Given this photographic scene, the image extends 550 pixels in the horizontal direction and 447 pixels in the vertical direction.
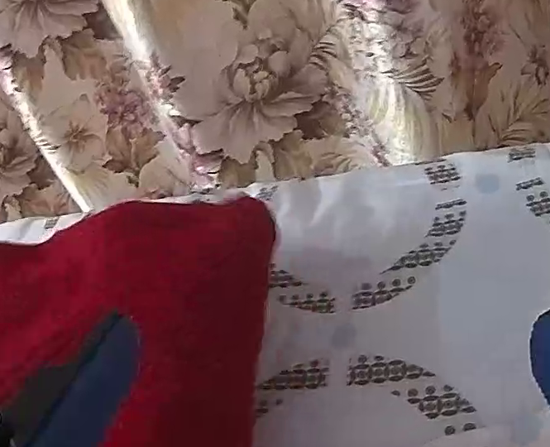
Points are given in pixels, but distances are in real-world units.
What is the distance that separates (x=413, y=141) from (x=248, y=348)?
1.046 feet

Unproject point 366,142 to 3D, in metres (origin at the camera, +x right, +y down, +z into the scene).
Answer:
(0.104, -0.092, 0.572)

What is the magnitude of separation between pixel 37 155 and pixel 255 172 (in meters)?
0.416

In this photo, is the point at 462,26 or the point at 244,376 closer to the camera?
the point at 244,376

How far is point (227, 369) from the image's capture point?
0.764 ft

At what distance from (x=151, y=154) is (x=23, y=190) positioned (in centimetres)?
24.0

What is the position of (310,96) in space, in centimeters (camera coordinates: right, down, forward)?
(4.1, -15.0, 59.0)

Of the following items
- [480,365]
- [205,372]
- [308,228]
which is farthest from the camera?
[308,228]

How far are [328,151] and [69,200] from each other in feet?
1.562

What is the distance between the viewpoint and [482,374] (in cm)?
24.8

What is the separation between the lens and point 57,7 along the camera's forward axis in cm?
55.9

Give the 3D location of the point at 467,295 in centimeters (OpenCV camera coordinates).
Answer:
(11.3, 4.4, 28.5)

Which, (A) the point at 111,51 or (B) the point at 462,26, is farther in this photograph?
(A) the point at 111,51

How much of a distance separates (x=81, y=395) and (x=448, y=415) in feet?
0.664

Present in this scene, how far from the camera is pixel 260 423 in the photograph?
0.278 metres

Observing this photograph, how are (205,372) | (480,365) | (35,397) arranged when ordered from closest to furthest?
(35,397)
(205,372)
(480,365)

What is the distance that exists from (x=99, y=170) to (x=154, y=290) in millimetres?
497

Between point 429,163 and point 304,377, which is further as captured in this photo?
point 429,163

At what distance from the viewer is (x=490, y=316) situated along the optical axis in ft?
0.886

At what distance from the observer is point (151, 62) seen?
19.23 inches

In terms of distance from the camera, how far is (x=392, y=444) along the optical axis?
0.790 feet

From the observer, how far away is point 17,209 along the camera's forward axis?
2.486ft

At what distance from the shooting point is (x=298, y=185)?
401 mm
